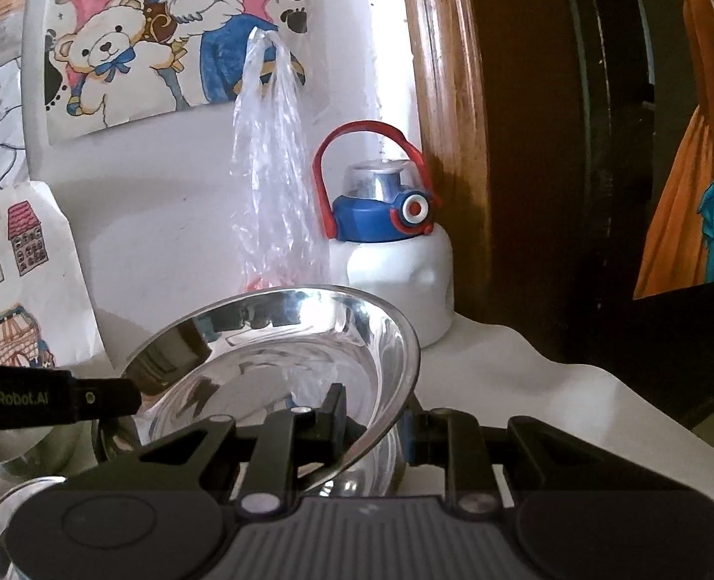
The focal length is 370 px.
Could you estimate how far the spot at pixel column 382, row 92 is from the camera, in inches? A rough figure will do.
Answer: 15 inches.
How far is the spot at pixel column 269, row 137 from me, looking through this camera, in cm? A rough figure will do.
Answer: 25 centimeters.
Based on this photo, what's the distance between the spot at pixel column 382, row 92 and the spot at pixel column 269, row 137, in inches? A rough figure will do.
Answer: 8 inches.
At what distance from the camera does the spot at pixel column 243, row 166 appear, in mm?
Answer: 255 millimeters.
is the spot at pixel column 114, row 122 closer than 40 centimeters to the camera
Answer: Yes.
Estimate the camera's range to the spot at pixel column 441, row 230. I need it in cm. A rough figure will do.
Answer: 31 centimeters.
